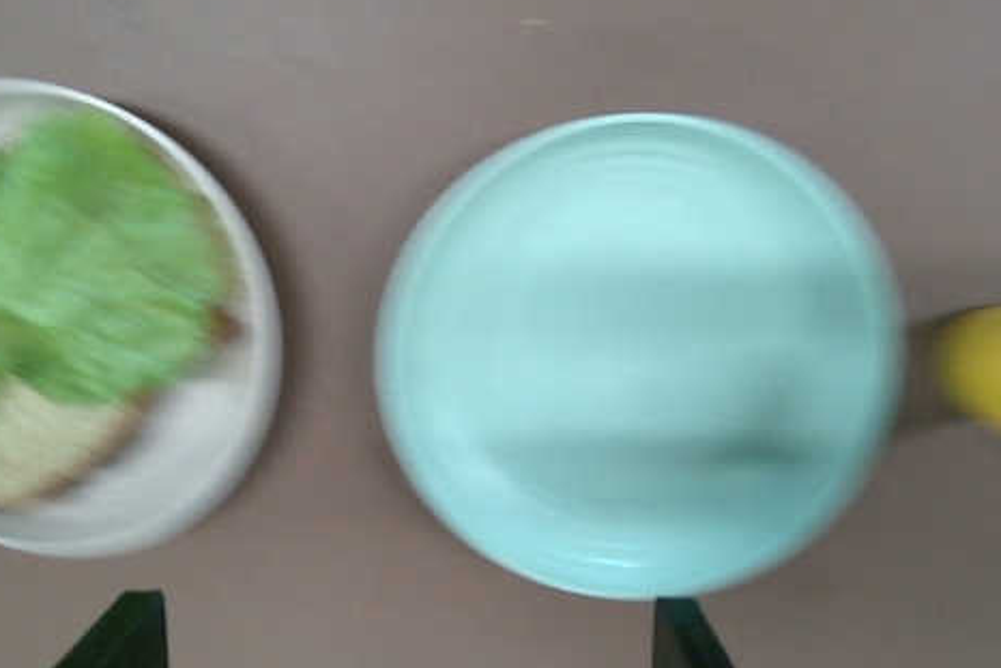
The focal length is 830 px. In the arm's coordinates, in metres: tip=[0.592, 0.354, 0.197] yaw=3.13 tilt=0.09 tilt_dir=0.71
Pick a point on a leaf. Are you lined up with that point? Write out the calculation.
Leaf: at (65, 260)
Spot straight below the gripper: (473, 377)
Gap right in the image ~ -0.154 m
Gap up in the image ~ 0.053 m
Image right, in the arm's axes = (cos(yaw), sin(yaw)) = (cos(3.13), sin(3.13)) = (-1.000, 0.012)
Image up, in the arm's axes = (-sin(yaw), cos(yaw)) = (-0.012, -1.000)
Move = gap right * image right + gap up * image up = -0.154 * (-1.000, 0.012) + 0.053 * (-0.012, -1.000) = (0.153, -0.055) m
Goal = tip + move = (0.592, 0.354) + (0.153, -0.055) = (0.745, 0.299) m
Distance to move = sqrt(0.153**2 + (-0.055)**2) = 0.163 m
Lined up (within 0.02 m)? 0.163 >= 0.02, so no
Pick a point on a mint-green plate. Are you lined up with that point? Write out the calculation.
Mint-green plate: at (643, 325)
Spot straight below the gripper: (473, 377)
Gap right in the image ~ 0.071 m
Gap up in the image ~ 0.022 m
Image right, in the arm's axes = (cos(yaw), sin(yaw)) = (cos(3.13), sin(3.13)) = (-1.000, 0.012)
Image up, in the arm's axes = (-sin(yaw), cos(yaw)) = (-0.012, -1.000)
Move = gap right * image right + gap up * image up = 0.071 * (-1.000, 0.012) + 0.022 * (-0.012, -1.000) = (-0.071, -0.021) m
Goal = tip + move = (0.592, 0.354) + (-0.071, -0.021) = (0.521, 0.333) m
Distance to move = sqrt((-0.071)**2 + (-0.021)**2) = 0.074 m
Lined up (within 0.02 m)? 0.074 >= 0.02, so no
